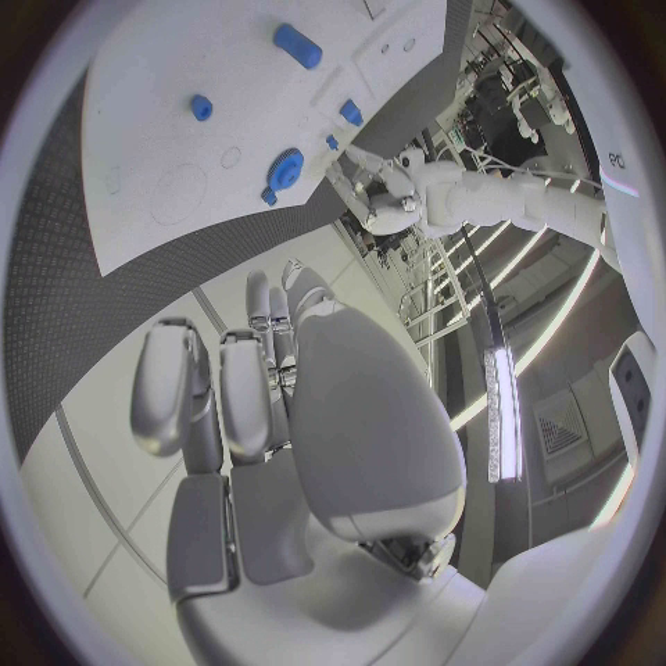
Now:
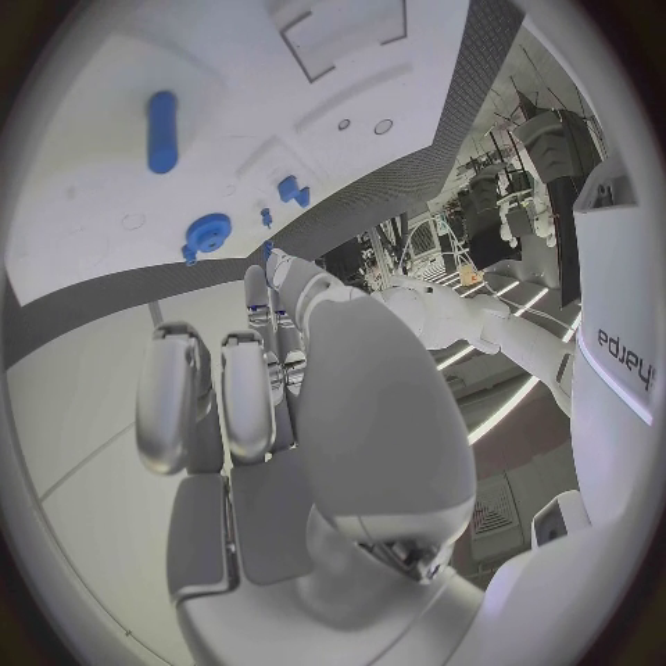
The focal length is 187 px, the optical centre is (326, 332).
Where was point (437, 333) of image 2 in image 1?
[492, 212]
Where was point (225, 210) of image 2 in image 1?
[300, 143]
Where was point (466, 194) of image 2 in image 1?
[474, 100]
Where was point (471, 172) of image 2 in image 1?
[472, 76]
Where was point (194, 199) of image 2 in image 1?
[278, 130]
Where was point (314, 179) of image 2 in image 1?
[365, 99]
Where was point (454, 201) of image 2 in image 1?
[464, 112]
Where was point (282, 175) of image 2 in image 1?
[343, 100]
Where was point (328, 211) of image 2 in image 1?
[369, 138]
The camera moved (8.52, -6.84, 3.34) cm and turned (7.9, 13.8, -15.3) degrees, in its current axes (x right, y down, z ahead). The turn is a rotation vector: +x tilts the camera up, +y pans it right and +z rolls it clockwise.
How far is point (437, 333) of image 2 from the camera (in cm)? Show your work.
Match in image 1: (492, 212)
Lens distortion: too large to triangulate
Depth ≈ 31.9 cm
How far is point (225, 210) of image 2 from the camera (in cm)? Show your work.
Match in image 1: (300, 143)
Lens distortion: too large to triangulate
Depth ≈ 18.8 cm
